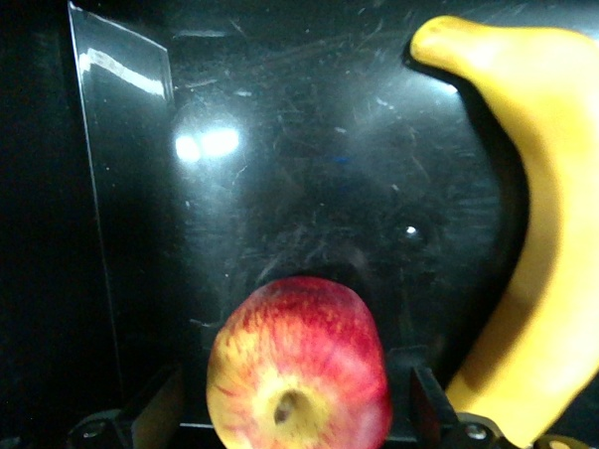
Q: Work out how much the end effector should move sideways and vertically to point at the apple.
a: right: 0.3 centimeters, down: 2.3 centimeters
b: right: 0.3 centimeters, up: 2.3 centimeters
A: b
